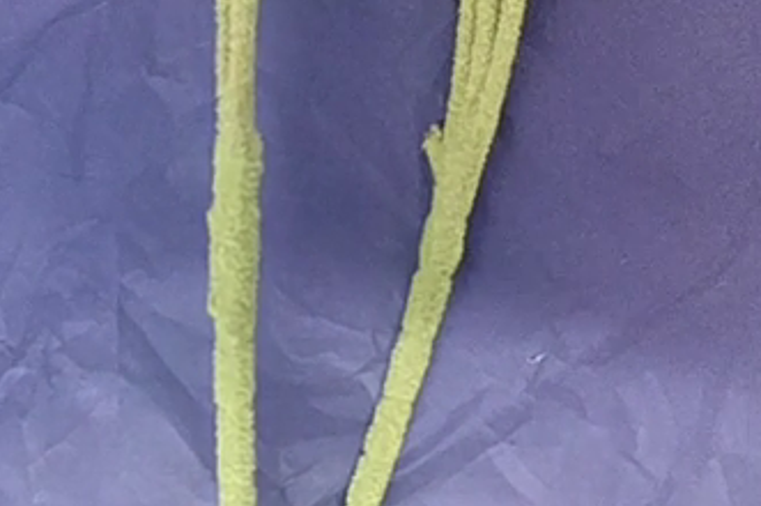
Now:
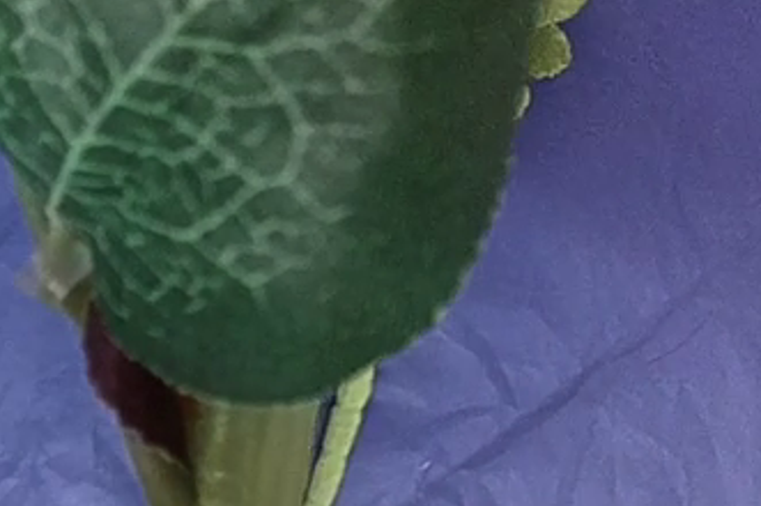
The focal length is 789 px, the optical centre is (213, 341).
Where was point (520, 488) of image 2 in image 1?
[657, 393]
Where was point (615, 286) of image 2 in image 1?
out of view
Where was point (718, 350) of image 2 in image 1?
out of view
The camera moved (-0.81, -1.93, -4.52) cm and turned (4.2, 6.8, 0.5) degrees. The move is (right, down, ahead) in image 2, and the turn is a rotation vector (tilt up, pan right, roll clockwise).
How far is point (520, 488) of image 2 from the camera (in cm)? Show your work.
Match in image 1: (657, 393)
Lens distortion: too large to triangulate
Estimated depth ≈ 20.8 cm
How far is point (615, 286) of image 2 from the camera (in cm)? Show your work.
Match in image 1: out of view, so can't triangulate
Estimated depth ≈ 20.4 cm
